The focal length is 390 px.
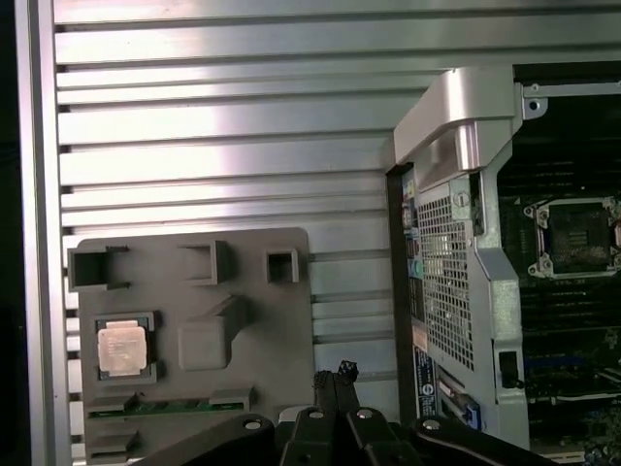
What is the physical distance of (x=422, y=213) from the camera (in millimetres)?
310

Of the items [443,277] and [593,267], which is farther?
[593,267]

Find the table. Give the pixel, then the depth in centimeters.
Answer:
(222, 126), 37.6 centimeters

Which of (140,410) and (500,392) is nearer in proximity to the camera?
(500,392)

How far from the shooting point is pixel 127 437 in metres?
0.349

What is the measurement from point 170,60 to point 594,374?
478 mm

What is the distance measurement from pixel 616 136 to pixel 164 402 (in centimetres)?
48.9

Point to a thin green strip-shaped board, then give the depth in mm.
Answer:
[166,404], 354 mm

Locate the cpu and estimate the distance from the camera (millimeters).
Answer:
[121, 347], 346 millimeters

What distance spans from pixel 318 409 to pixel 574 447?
0.368 m

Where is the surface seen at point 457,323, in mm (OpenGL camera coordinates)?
(98, -56, -253)

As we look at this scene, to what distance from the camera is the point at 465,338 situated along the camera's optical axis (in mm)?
242

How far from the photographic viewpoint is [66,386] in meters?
0.365

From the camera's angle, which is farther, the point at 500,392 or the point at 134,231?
the point at 134,231

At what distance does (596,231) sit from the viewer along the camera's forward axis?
14.21 inches

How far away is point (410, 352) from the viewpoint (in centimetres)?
35.7

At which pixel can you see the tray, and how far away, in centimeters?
[277,331], 36.5 centimeters

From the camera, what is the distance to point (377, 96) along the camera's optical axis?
380 millimetres

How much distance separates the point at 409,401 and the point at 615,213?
0.863 feet

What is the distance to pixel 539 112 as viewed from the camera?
21.4 centimetres

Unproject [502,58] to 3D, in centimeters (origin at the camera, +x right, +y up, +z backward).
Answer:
(19.4, 18.0, -38.2)
